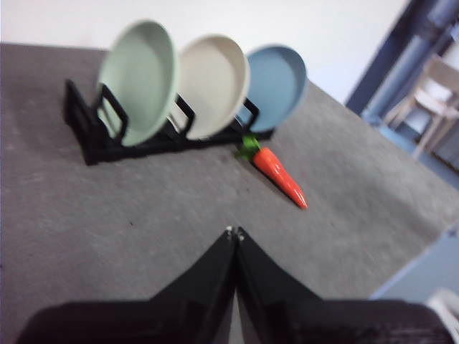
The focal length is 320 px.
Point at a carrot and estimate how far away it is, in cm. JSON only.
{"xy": [265, 160], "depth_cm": 61.5}
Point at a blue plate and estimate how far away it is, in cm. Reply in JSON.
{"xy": [277, 68], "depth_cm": 71.1}
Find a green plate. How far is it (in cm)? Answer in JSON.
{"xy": [139, 71], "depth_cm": 54.7}
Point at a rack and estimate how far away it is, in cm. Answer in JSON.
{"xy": [99, 147], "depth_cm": 49.5}
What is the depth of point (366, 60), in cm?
157.4
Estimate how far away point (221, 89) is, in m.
0.586
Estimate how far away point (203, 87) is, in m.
0.609
